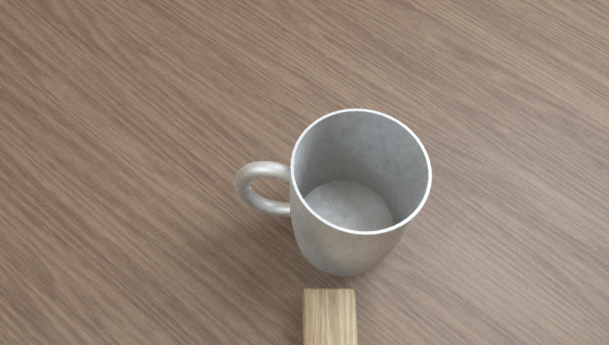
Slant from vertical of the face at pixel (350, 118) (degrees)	0°
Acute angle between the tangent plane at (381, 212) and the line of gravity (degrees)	90°
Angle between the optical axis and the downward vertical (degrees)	27°
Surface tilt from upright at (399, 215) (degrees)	5°
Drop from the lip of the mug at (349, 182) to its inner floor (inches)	3 in
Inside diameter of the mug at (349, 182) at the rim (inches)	3 in
